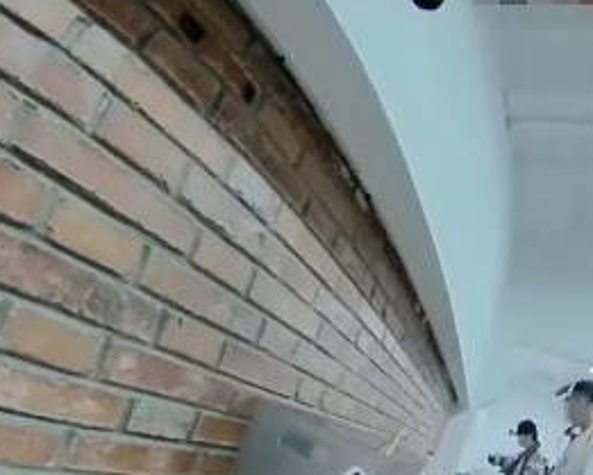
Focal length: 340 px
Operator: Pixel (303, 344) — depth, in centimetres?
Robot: 64.9 cm.
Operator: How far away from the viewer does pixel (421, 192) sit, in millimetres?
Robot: 680 mm.
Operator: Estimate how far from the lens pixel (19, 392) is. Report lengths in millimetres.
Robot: 239 mm.
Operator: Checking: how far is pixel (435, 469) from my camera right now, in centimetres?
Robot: 243.5 cm.
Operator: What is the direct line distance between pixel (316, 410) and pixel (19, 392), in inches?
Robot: 25.0 in.
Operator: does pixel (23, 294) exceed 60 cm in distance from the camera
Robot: No.
